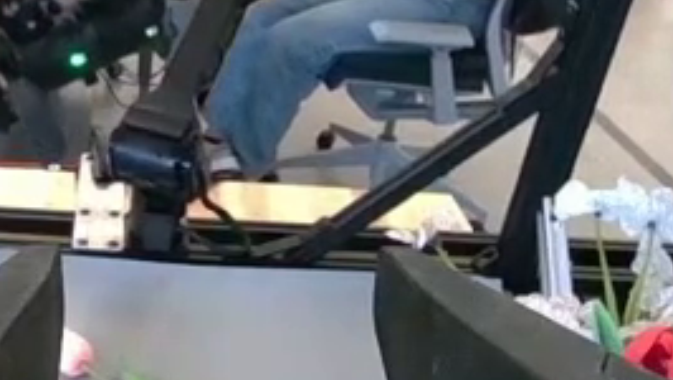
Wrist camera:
- If you measured from the camera, would the surface at (x=145, y=173) or the surface at (x=621, y=112) be closer?
- It's the surface at (x=145, y=173).
- Is the surface at (x=175, y=74) out past 1000 millimeters from the camera?
- No
- i need the depth for the surface at (x=555, y=282)
- Maybe 830 millimeters.
- What's the z-distance of the surface at (x=441, y=317) from the camera?
- About 91 millimeters.
